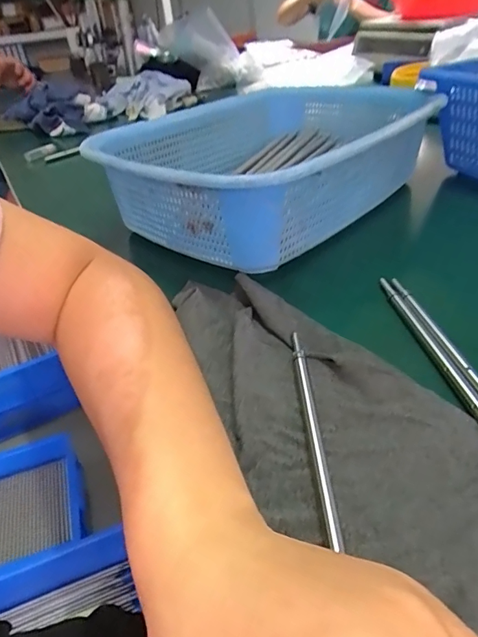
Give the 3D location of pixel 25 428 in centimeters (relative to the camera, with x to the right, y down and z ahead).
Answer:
(-55.0, 28.5, 119.6)

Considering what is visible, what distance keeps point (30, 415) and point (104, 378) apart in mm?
1117

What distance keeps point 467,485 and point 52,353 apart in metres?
1.152

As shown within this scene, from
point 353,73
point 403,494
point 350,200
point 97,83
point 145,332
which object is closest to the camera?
point 403,494

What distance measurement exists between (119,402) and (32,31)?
2.785 meters

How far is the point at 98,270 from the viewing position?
260 mm

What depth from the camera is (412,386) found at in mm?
250

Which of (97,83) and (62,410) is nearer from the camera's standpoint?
(97,83)

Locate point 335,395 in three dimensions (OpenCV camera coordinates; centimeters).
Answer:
(5.4, 4.2, 25.7)

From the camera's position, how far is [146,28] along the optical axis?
4.165 feet

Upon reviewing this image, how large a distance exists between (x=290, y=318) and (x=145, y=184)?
0.164 meters

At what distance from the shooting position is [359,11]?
2.949 feet

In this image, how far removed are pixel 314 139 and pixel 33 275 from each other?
0.419m

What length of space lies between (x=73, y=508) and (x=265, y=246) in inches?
33.51

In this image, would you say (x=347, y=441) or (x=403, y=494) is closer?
(x=403, y=494)

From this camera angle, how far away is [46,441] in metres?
1.119

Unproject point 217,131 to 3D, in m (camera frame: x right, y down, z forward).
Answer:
(-0.023, -0.205, 0.506)

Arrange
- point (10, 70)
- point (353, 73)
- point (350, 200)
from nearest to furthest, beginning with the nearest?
point (350, 200)
point (353, 73)
point (10, 70)

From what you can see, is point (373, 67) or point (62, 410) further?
point (62, 410)

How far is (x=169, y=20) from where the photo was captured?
4.189ft

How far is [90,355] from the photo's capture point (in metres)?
0.228

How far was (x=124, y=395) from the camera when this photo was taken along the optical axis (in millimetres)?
204

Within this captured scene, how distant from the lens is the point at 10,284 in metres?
0.237
